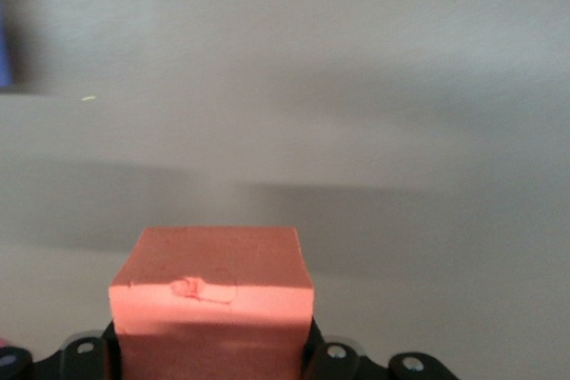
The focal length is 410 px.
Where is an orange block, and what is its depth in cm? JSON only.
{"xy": [211, 300], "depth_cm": 11.8}
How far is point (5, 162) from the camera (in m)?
0.27
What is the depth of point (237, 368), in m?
0.12
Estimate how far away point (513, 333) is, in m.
0.30
